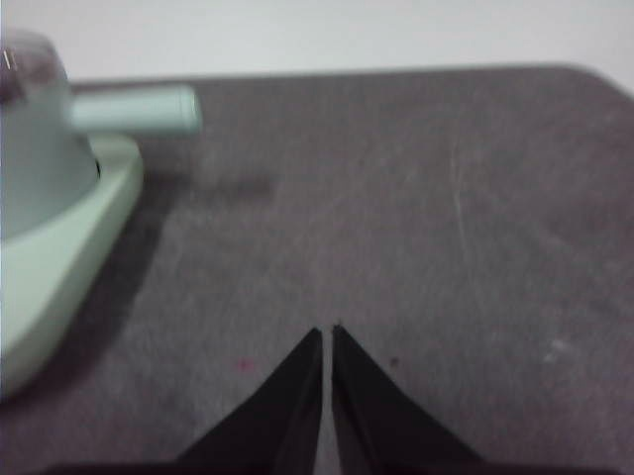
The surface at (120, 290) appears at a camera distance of 31.8 cm.
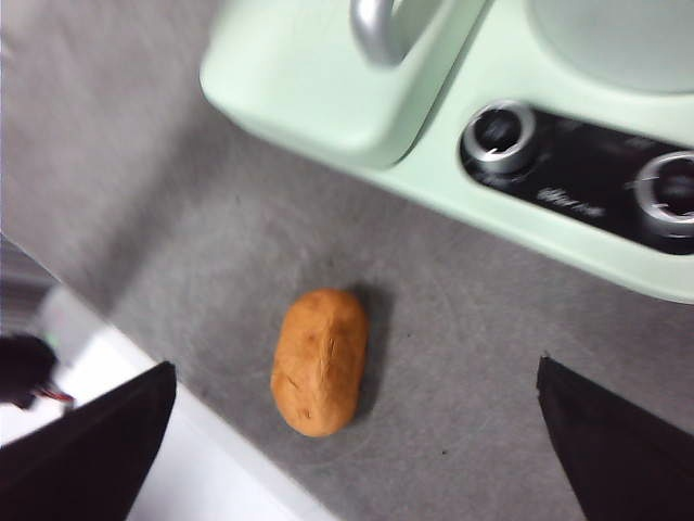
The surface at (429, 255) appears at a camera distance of 32.8 cm.
